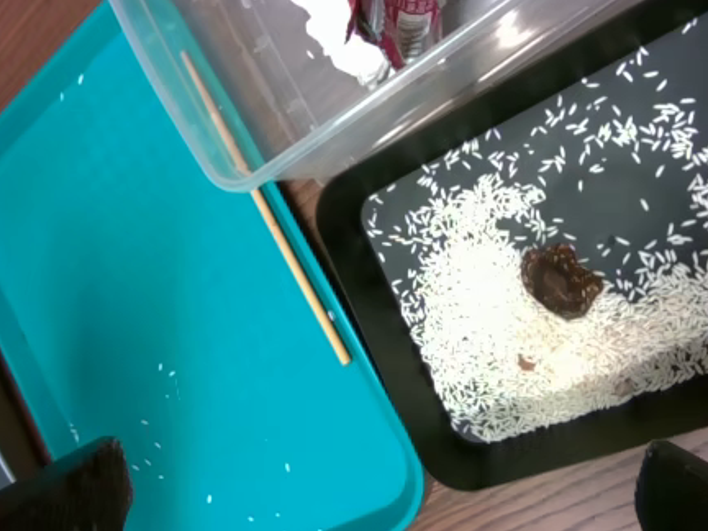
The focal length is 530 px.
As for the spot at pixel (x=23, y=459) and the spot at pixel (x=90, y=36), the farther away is the spot at pixel (x=23, y=459).
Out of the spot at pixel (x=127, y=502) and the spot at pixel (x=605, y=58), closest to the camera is the spot at pixel (x=127, y=502).
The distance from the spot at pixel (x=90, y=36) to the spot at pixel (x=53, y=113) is 8 cm.
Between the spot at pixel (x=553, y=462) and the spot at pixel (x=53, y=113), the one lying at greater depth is the spot at pixel (x=53, y=113).
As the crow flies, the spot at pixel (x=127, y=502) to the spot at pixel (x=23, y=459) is 45 cm.
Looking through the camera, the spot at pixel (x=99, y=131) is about 41 cm away.
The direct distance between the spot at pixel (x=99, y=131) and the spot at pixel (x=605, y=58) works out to 35 cm.
